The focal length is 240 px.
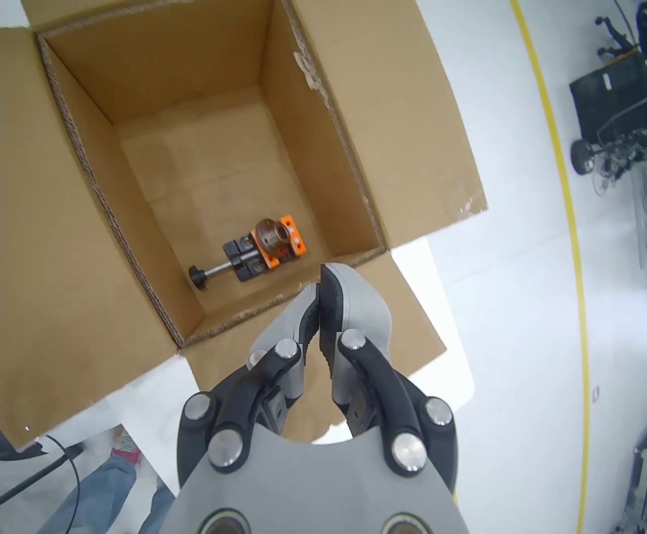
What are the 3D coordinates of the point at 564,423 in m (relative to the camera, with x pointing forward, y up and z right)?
(1.615, -1.043, 1.766)

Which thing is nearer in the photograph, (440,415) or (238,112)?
(440,415)

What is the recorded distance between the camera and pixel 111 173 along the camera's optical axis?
0.788ft

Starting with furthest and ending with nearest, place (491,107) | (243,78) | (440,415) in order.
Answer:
(491,107)
(243,78)
(440,415)

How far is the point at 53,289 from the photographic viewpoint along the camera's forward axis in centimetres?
17.5

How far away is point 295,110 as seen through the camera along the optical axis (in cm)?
30.5

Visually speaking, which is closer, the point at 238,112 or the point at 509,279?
the point at 238,112

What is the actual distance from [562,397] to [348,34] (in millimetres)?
2421

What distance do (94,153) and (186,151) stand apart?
0.501 ft

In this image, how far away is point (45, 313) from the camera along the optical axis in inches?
6.79

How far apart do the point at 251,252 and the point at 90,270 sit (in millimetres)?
186

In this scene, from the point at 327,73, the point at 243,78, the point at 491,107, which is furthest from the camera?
the point at 491,107

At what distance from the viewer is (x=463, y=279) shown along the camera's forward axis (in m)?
1.307

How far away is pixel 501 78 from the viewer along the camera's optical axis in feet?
4.339

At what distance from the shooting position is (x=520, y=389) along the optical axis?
1460mm

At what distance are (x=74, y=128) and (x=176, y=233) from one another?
0.176 meters

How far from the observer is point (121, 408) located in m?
0.348

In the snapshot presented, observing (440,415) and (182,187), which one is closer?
(440,415)

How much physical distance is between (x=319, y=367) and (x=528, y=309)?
5.890 feet

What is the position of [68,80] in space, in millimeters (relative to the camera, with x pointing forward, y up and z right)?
(205, 187, -236)

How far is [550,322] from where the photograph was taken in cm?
153.2

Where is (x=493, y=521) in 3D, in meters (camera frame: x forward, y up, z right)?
(1.405, -1.510, 1.094)

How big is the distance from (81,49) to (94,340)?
0.864 ft
